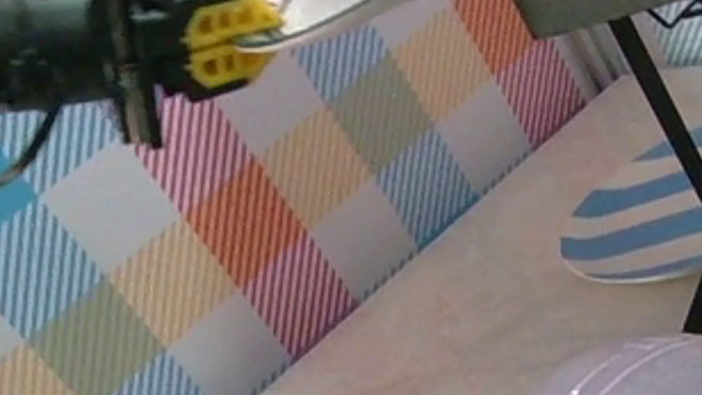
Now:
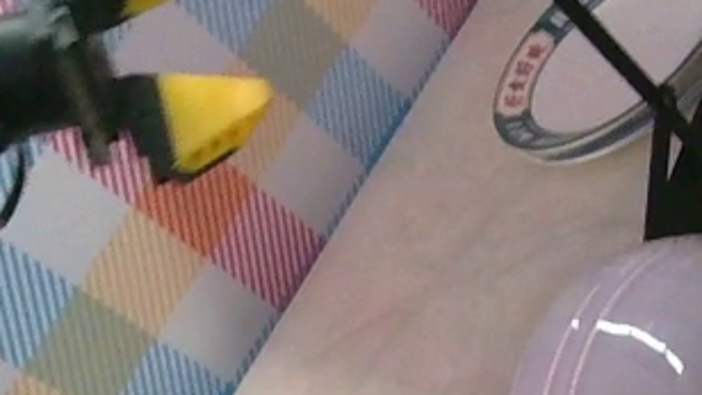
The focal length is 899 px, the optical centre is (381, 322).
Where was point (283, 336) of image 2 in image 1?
[289, 383]
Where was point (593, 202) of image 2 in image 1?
[632, 324]
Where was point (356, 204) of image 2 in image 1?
[398, 277]
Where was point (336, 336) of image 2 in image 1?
out of view
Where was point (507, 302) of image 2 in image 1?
out of view
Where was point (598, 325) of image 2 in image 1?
out of view
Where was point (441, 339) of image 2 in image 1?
out of view
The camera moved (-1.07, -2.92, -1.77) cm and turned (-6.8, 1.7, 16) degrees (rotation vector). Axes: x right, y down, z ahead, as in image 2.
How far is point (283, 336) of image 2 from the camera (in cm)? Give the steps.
In image 1: (289, 383)
Lens distortion: small
With the camera's turn undone = (289, 383) rotated by (6.8, -1.7, -16) degrees = (268, 304)
Disparity in y = 304 − 336 = -32 px
Pixels from centre = 304 − 322 = -18 px
Depth = (focal length × move down − pixels from centre × move ahead) ÷ disparity = (899 × (-2.92) − (-18) × (-1.77)) ÷ (-32) = (-2625.08 − 31.86) ÷ (-32) = -2656.94 ÷ (-32) = 83.0 cm
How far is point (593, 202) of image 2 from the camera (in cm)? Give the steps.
In image 1: (632, 324)
Lens distortion: small
With the camera's turn undone = (632, 324) rotated by (6.8, -1.7, -16) degrees = (582, 152)
Disparity in y = 152 − 202 = -50 px
Pixels from centre = 152 − 322 = -170 px
Depth = (focal length × move down − pixels from centre × move ahead) ÷ disparity = (899 × (-2.92) − (-170) × (-1.77)) ÷ (-50) = (-2625.08 − 300.9) ÷ (-50) = -2925.98 ÷ (-50) = 58.5 cm
